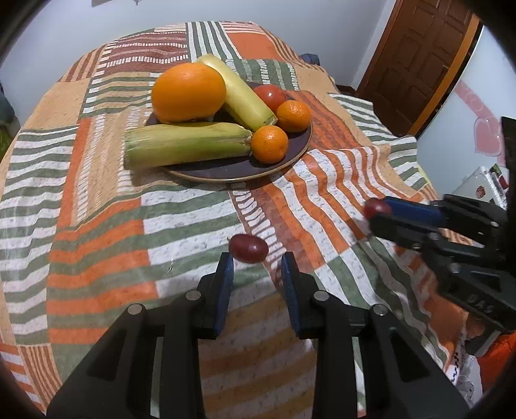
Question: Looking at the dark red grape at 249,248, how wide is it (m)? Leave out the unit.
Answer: 0.028

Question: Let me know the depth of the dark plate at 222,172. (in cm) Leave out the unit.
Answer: 16.7

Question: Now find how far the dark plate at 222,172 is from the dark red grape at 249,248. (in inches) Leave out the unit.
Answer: 2.8

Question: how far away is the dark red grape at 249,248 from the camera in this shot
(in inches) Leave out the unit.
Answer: 5.1

